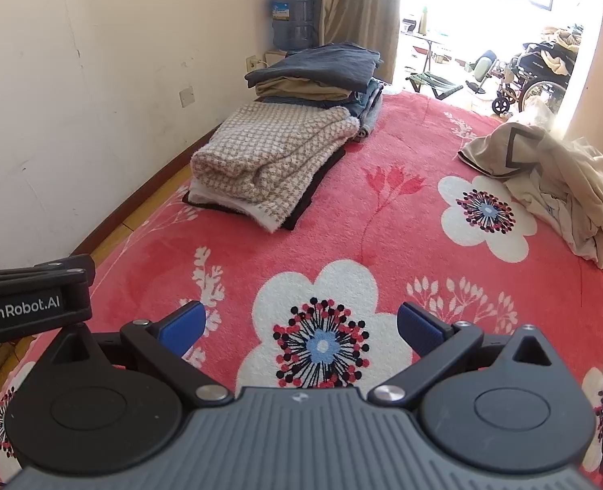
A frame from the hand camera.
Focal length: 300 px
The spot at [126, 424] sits 4.3 centimeters from the camera.
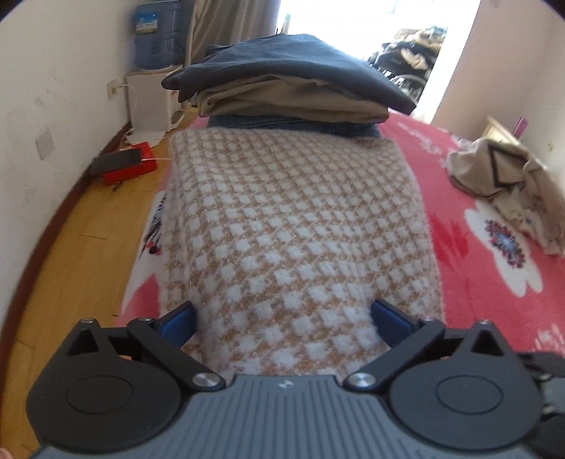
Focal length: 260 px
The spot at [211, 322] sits 12.1 centimeters from the camera.
